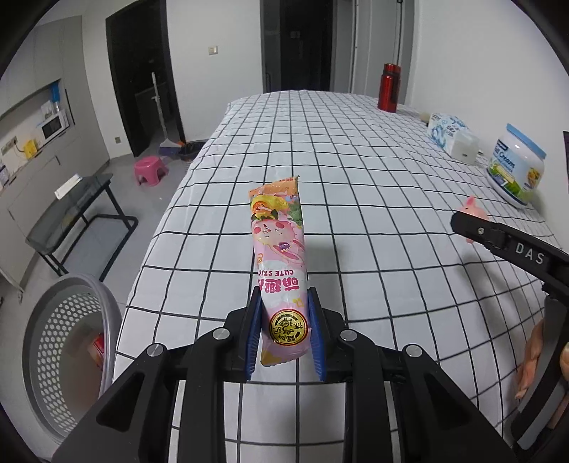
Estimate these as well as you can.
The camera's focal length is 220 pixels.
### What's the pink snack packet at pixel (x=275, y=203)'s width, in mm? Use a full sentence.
A gripper closing on the pink snack packet at pixel (x=275, y=203) needs an opening of about 27mm.

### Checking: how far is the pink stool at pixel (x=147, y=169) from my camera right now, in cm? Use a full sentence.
The pink stool at pixel (x=147, y=169) has a depth from the camera of 155.2cm.

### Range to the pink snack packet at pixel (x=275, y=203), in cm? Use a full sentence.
The pink snack packet at pixel (x=275, y=203) sits 15.1cm from the camera.

